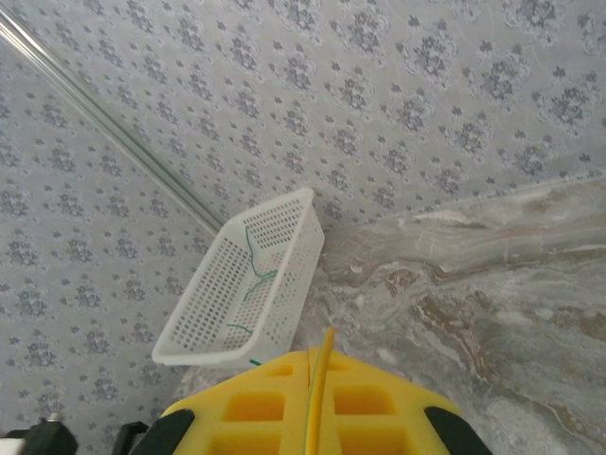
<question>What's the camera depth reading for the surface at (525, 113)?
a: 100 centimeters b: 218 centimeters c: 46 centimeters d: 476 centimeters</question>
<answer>c</answer>
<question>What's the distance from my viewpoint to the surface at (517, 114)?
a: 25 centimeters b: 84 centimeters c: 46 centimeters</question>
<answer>c</answer>
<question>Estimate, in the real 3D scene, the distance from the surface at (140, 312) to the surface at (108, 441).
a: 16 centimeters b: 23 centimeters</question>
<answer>b</answer>
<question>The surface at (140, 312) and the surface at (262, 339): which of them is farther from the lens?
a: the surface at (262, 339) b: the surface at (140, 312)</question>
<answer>b</answer>
